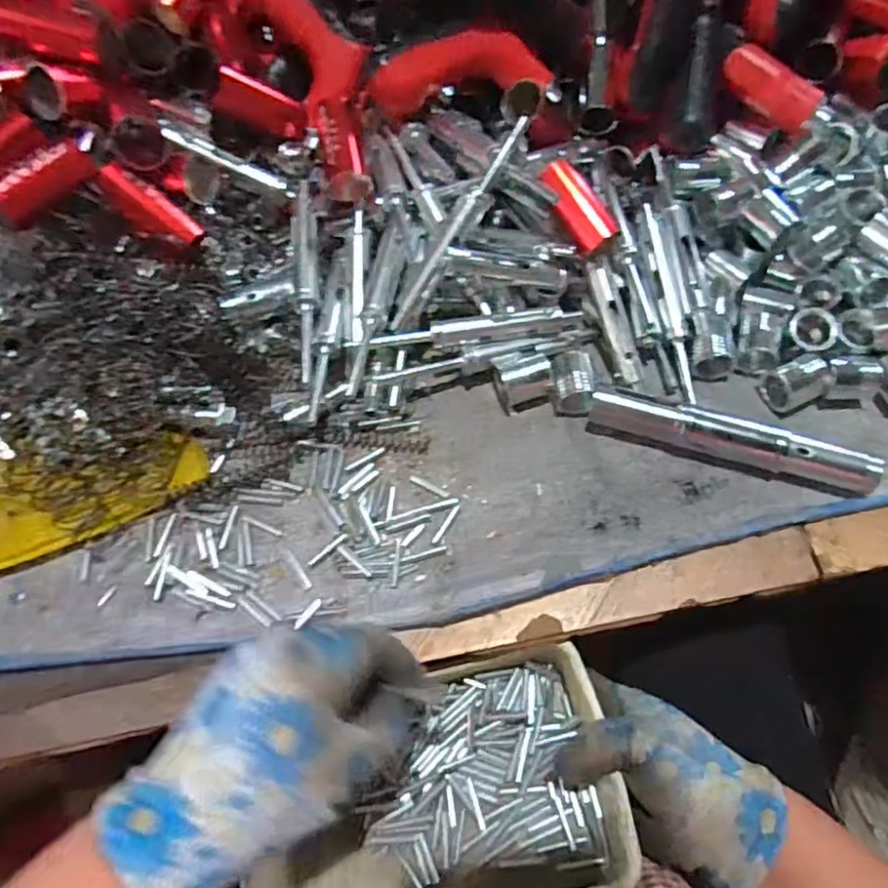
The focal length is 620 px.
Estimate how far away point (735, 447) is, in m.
0.388
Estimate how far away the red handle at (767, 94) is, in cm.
44.8
